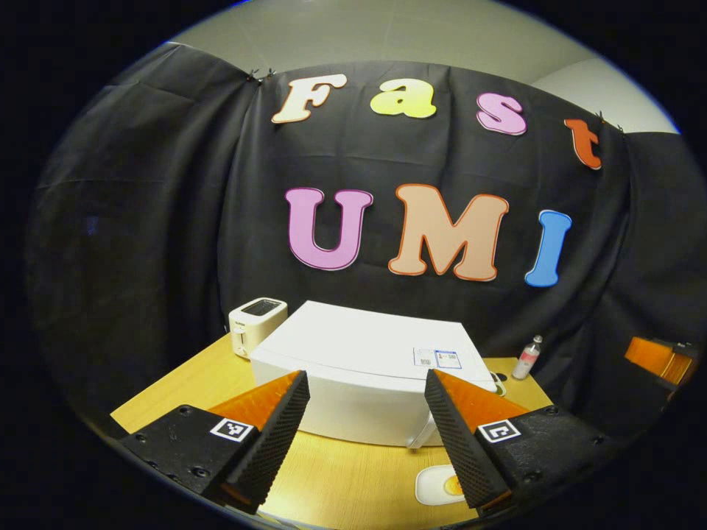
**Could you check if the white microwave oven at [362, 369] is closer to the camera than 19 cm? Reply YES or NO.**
NO

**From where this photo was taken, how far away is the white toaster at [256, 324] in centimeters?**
About 60.2 cm

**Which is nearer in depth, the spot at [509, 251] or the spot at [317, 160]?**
The spot at [509, 251]

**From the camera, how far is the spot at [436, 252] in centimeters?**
About 67.3 cm

